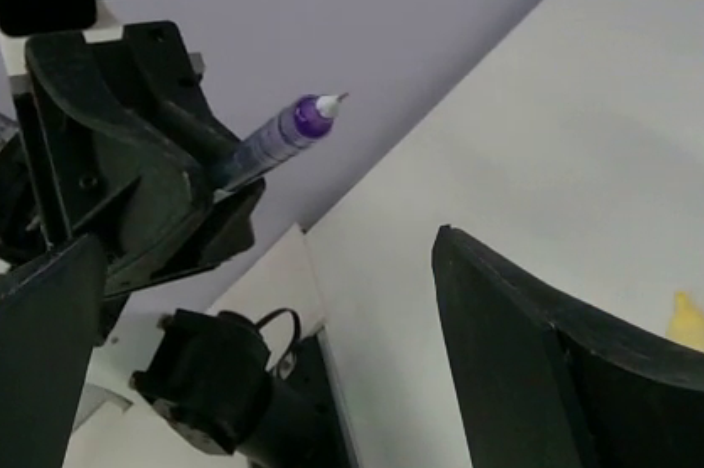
**Question:** Tap the yellow marker at (694, 329) on its side farthest from the purple pen at (312, 106). Does it scoot right or left as the camera sees it? Answer in JSON.
**Answer:** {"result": "left"}

**Question:** Which way should the camera pan to bring the yellow marker at (694, 329) to the centre of the view, right or left? Answer in JSON.
**Answer:** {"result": "right"}

**Question:** A helper must lay a rope straight from the camera to one object. Which requires the longest rope, the purple pen at (312, 106) or the yellow marker at (694, 329)? Answer in JSON.
**Answer:** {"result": "the yellow marker"}

**Question:** If you index the photo as a matrix with rows counted from the top, does the purple pen at (312, 106) sit in an earlier row than the yellow marker at (694, 329)? Answer in JSON.
**Answer:** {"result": "yes"}

